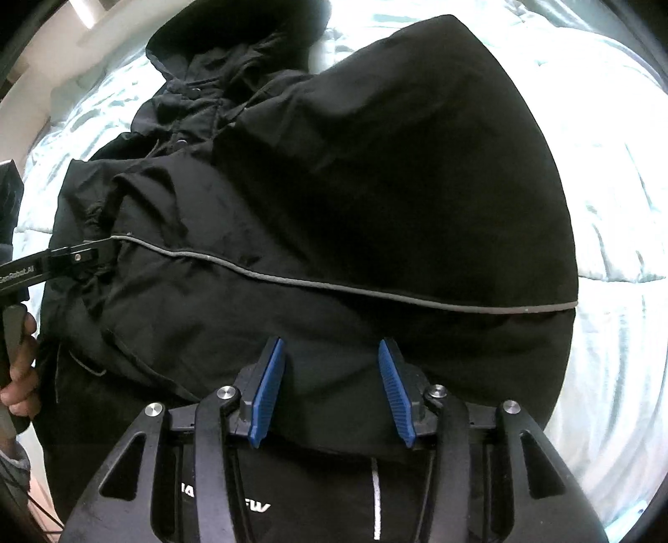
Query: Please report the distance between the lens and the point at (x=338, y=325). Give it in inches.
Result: about 5.2 inches
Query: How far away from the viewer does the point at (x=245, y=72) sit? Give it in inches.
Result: about 7.5 inches
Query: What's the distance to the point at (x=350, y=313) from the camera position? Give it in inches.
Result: about 5.2 inches
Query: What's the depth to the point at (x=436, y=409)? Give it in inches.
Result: about 2.8 inches
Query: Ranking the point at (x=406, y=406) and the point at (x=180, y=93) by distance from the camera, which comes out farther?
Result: the point at (x=180, y=93)
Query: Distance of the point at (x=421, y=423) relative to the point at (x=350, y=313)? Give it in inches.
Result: about 2.8 inches
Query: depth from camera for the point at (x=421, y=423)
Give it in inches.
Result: about 2.7 inches
